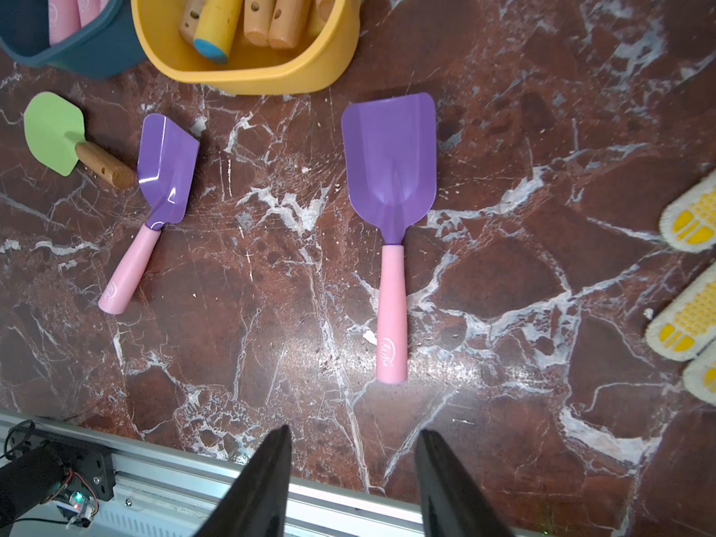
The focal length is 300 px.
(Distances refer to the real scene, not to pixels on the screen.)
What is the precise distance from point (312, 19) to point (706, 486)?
16.92 inches

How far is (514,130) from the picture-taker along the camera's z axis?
0.719 feet

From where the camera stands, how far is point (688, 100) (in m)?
0.192

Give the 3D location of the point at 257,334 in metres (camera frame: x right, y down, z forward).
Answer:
(-0.102, 0.062, 0.303)

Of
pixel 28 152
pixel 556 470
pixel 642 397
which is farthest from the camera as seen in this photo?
pixel 28 152

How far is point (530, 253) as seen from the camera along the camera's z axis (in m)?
0.227

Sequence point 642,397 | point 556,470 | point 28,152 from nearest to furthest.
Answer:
point 642,397, point 556,470, point 28,152

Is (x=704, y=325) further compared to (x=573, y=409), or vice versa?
(x=573, y=409)

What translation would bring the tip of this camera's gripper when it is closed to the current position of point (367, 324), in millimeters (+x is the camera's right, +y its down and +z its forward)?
(10, -4, 175)

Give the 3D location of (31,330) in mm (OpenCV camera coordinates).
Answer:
(-449, 79, 405)

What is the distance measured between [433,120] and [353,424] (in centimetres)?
25.2

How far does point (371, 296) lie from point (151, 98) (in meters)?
0.287

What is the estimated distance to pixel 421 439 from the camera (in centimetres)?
8.9

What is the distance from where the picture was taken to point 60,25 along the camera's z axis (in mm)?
271

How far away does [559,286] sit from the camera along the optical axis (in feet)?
0.738

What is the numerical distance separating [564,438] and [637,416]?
0.051 meters

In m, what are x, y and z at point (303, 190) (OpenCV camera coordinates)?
(-0.049, -0.065, 0.269)

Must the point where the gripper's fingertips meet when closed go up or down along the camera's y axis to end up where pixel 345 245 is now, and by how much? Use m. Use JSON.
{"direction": "up", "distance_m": 0.070}

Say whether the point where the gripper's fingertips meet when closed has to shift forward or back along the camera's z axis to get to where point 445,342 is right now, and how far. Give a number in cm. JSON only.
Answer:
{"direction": "forward", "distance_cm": 15.8}

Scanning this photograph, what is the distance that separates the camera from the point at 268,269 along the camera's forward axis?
0.290 metres

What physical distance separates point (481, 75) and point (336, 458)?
1.095ft

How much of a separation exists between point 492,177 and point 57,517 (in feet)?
2.378

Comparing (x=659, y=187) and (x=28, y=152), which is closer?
(x=659, y=187)

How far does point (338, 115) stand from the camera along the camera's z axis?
25.2cm

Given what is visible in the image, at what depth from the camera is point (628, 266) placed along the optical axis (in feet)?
0.696

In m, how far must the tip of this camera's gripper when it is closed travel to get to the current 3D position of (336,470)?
0.248

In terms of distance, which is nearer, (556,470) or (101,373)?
(556,470)
